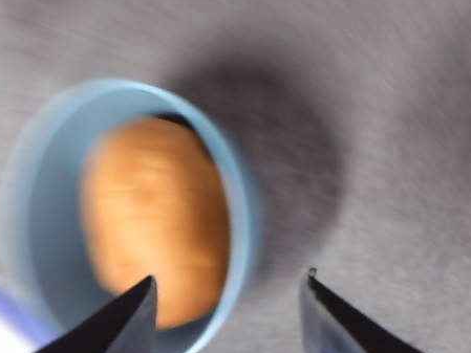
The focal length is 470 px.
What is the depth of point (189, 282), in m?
0.182
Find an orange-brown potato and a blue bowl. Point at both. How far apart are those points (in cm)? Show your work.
Orange-brown potato: at (154, 207), depth ~ 18.2 cm
Blue bowl: at (44, 244), depth ~ 22.9 cm
Offset in the image plane ~ 6.4 cm
Depth offset = 22.9 - 18.2 = 4.7 cm
Straight-line distance = sqrt(offset in the image plane**2 + depth offset**2) = sqrt(6.4**2 + 4.7**2) = 7.9 cm
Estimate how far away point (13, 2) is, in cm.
29.0
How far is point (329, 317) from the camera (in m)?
0.105
